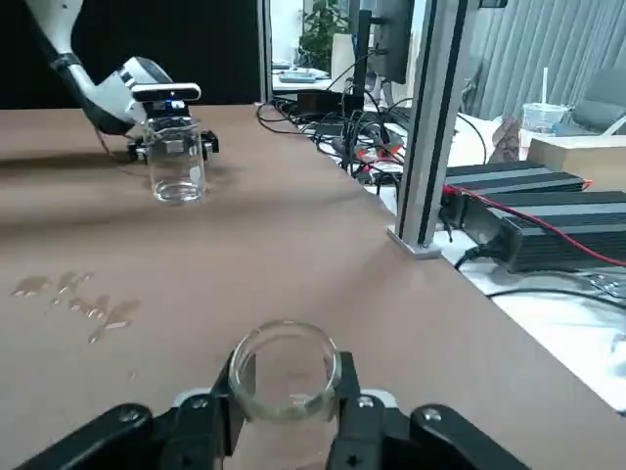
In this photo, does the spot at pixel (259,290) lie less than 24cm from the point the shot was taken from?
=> no
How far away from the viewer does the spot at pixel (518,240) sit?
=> 44.0cm from the camera.
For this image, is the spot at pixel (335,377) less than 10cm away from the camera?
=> no
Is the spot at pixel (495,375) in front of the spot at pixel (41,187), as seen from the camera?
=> yes
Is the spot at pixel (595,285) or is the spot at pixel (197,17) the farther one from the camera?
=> My answer is the spot at pixel (197,17).
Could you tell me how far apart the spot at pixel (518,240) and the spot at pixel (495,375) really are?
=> My estimate is 19.0cm.
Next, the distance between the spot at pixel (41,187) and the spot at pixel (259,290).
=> Approximately 50.1cm.
